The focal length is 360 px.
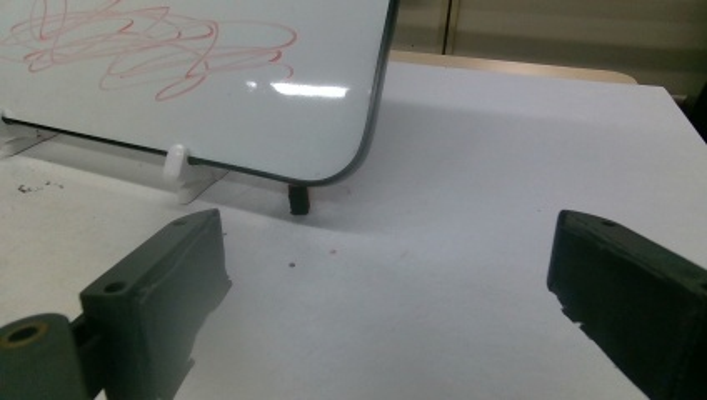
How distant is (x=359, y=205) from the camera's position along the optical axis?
21.6 cm

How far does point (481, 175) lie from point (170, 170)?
189mm

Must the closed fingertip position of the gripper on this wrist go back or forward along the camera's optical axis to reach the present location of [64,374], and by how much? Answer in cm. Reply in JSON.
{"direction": "back", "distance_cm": 6.1}

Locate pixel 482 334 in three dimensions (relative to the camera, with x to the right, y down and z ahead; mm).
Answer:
(54, 56, 151)

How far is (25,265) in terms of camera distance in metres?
0.19

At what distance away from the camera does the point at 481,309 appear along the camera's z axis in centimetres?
16.0

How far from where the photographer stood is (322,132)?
0.19m

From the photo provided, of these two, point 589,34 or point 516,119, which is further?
point 589,34

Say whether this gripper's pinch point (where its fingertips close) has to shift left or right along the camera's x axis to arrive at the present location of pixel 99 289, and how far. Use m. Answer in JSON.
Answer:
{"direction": "left", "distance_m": 0.052}

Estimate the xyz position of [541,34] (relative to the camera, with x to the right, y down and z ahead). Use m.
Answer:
(0.677, -0.596, 1.295)

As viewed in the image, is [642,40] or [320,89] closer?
[320,89]

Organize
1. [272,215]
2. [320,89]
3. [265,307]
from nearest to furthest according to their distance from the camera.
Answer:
[265,307] < [320,89] < [272,215]

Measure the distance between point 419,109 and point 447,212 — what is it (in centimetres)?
13.2

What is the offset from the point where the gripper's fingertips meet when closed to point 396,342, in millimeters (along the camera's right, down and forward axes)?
(9, 52, 36)

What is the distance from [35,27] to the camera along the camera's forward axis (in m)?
0.25

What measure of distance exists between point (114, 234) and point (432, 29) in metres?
1.42

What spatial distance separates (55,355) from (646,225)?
0.25m

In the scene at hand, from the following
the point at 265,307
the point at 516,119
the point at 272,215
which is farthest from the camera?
the point at 516,119

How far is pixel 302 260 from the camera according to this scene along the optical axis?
0.18m

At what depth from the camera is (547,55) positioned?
132.1 centimetres

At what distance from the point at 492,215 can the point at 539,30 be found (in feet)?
4.53

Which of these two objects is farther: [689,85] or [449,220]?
[689,85]

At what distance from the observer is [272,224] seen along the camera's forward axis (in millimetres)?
205

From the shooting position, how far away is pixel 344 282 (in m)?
0.17

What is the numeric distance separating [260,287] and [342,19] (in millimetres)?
142

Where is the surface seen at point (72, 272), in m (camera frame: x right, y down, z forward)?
(-0.142, 0.037, 0.182)

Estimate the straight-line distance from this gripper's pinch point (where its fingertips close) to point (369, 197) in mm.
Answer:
109
